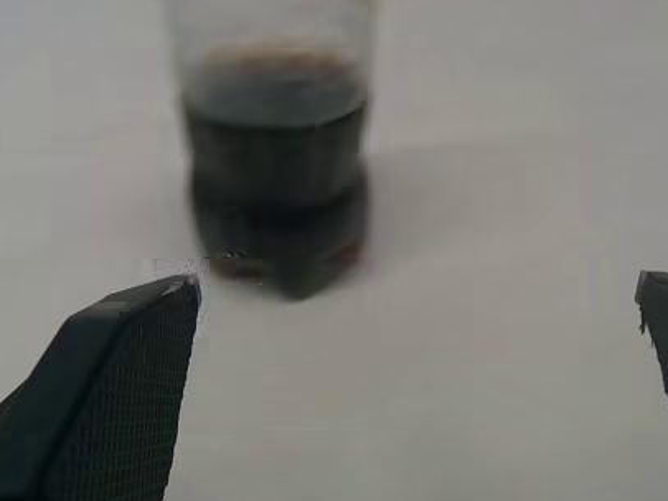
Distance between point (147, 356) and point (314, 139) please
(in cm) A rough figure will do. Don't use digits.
Twelve centimetres.
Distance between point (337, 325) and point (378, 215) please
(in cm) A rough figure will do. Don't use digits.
Six centimetres.
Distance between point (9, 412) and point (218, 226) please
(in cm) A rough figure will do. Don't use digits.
Fifteen centimetres.
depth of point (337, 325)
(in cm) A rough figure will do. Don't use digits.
Twenty-one centimetres.
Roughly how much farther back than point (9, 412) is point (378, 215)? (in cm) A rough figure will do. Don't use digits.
Eighteen centimetres.
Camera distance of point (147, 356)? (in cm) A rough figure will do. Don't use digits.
Eight centimetres.
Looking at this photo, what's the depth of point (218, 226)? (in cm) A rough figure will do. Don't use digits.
Twenty-one centimetres.
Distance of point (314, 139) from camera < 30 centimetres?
Yep.
